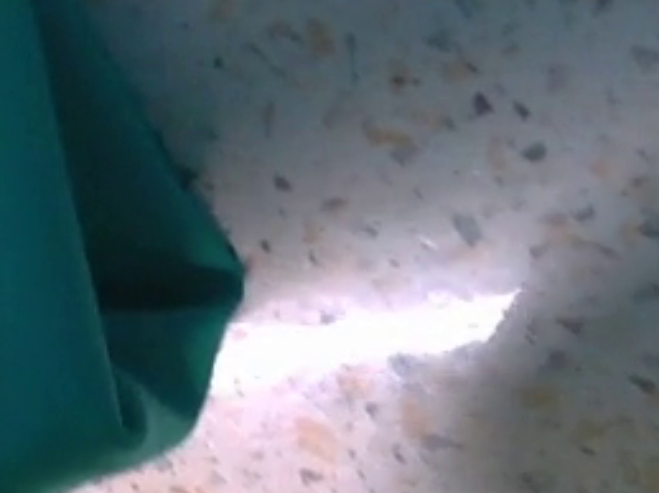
Looking through the camera, the spot at pixel (263, 331) is about 9.9cm away.
Measured from the camera, the spot at pixel (57, 158) is 8.4cm away.
The z-distance from the camera to the spot at pixel (474, 407) is 9.8cm.
